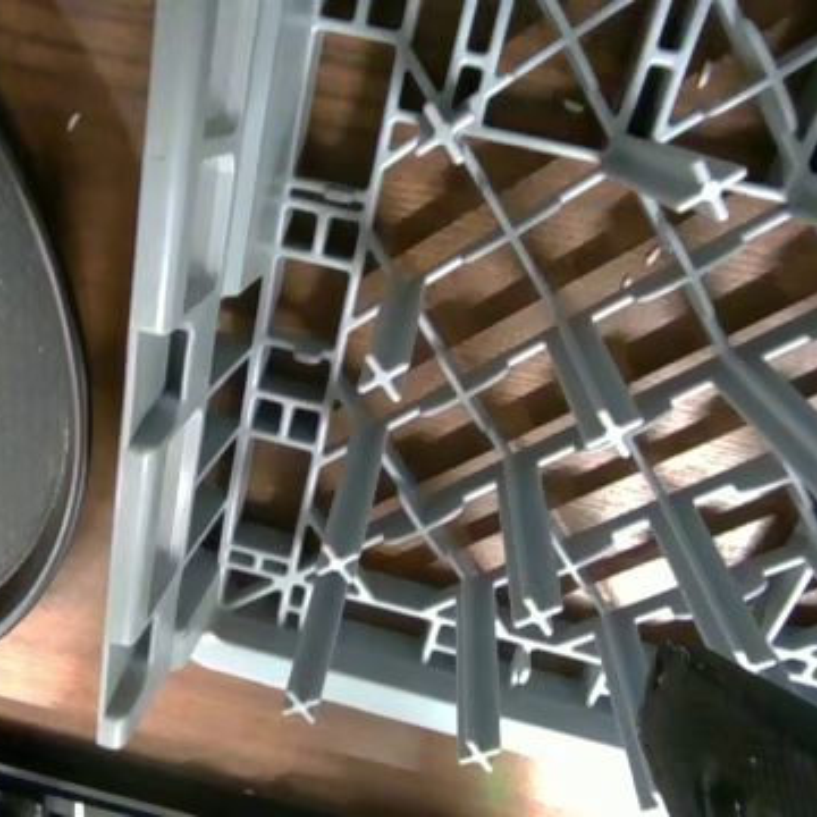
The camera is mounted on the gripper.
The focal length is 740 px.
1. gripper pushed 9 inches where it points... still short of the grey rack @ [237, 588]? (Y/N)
N
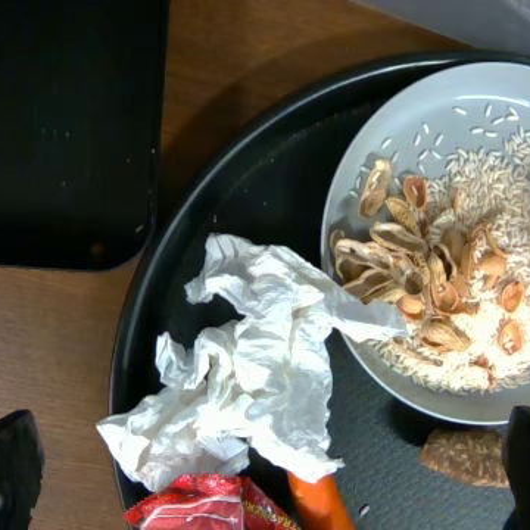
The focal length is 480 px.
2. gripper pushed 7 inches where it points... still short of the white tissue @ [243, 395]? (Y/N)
N
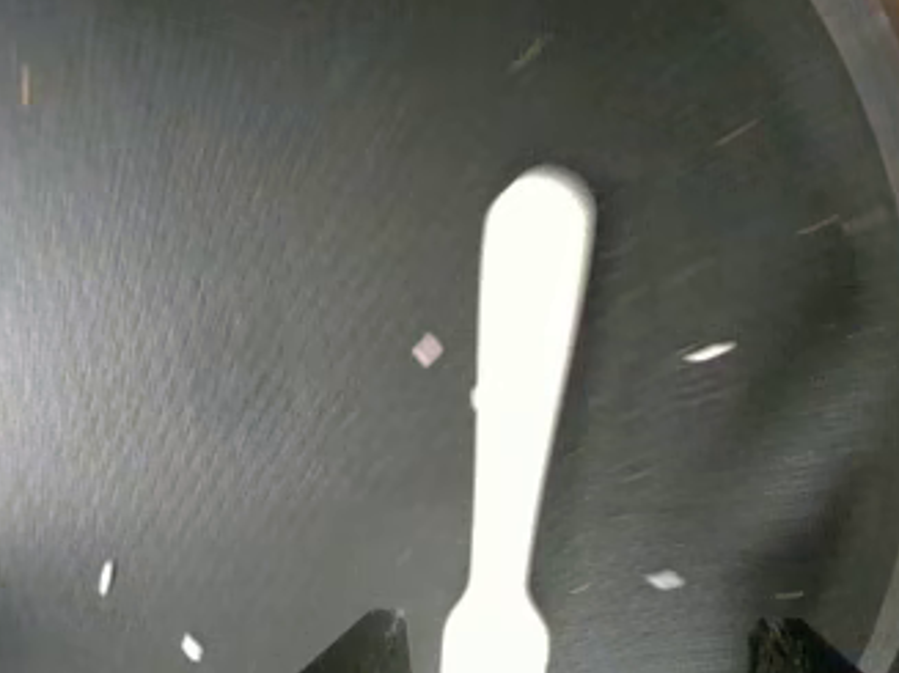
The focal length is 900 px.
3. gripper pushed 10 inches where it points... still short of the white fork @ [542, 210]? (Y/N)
N
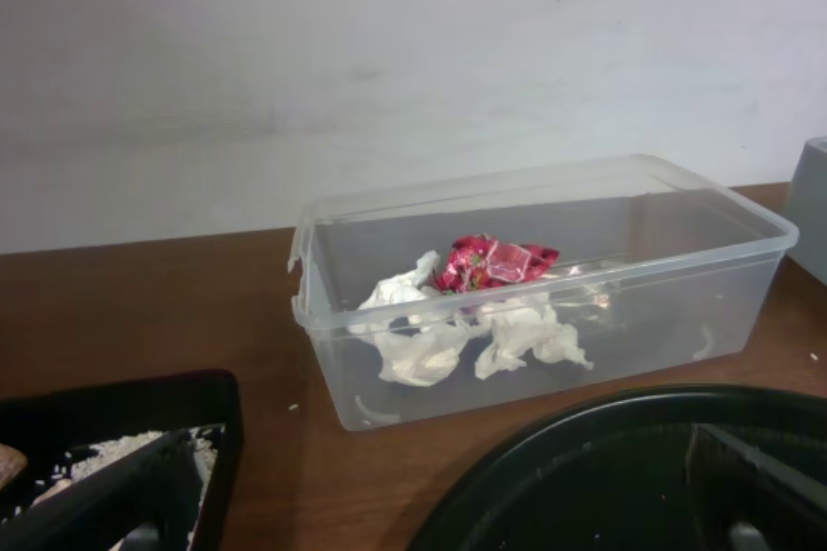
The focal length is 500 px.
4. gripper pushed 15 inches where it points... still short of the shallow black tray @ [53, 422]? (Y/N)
N
